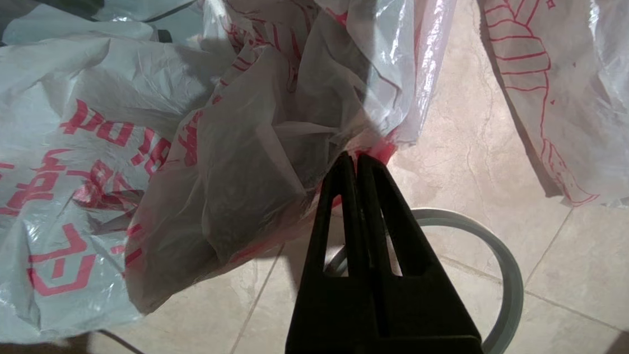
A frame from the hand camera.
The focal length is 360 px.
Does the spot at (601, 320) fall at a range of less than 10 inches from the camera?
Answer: No
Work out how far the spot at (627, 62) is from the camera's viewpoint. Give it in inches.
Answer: 9.1 inches.
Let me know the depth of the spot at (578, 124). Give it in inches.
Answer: The depth is 11.6 inches.
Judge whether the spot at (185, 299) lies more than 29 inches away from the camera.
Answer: No
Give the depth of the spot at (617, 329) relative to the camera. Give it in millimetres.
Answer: 476 millimetres or so.
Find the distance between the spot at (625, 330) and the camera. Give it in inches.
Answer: Looks like 18.8 inches.
